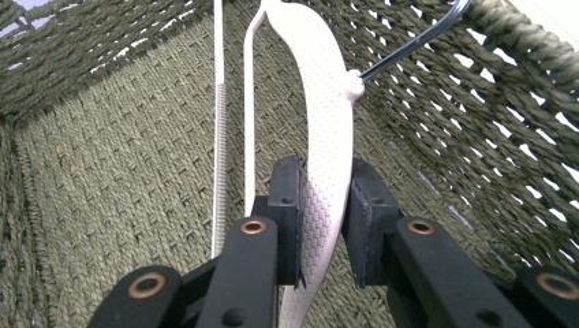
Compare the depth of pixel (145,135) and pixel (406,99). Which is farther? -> Pixel (145,135)
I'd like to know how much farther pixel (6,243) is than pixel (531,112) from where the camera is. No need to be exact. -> 10 cm
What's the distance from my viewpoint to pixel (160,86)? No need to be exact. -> 25 cm
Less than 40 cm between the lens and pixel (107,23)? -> Yes
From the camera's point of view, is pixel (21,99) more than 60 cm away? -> No
